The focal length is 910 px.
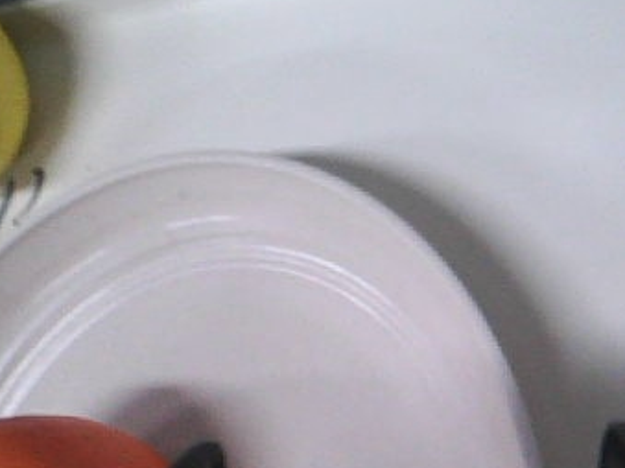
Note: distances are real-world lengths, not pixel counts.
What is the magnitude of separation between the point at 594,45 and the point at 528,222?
1.73 inches

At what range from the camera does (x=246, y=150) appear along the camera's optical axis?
248 mm

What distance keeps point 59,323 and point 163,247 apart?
1.51 inches

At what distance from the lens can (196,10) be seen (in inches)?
10.82

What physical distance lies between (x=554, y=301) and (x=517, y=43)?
2.56 inches

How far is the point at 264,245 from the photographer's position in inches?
9.19

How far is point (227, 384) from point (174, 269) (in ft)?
0.125

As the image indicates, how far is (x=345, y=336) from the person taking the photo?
8.37 inches

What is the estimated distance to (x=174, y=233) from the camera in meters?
0.251

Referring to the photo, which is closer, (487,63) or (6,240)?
(487,63)

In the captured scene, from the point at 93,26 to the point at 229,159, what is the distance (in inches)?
3.49

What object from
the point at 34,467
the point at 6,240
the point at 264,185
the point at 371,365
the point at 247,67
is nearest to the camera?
the point at 34,467

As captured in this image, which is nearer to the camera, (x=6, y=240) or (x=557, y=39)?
(x=557, y=39)

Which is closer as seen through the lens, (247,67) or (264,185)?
(264,185)

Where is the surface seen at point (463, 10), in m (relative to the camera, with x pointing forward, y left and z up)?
(0.225, -0.038, 0.056)

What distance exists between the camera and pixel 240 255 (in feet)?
0.778

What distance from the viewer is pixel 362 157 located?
0.745 ft

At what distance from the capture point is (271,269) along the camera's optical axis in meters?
0.230

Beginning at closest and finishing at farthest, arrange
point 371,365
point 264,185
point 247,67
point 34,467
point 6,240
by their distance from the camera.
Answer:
1. point 34,467
2. point 371,365
3. point 264,185
4. point 247,67
5. point 6,240

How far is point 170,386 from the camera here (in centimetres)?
23.6

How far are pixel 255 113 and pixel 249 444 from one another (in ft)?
0.293

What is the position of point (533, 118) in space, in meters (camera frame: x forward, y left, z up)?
(0.205, -0.051, 0.027)

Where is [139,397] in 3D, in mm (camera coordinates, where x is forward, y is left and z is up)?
(240, 44, -42)
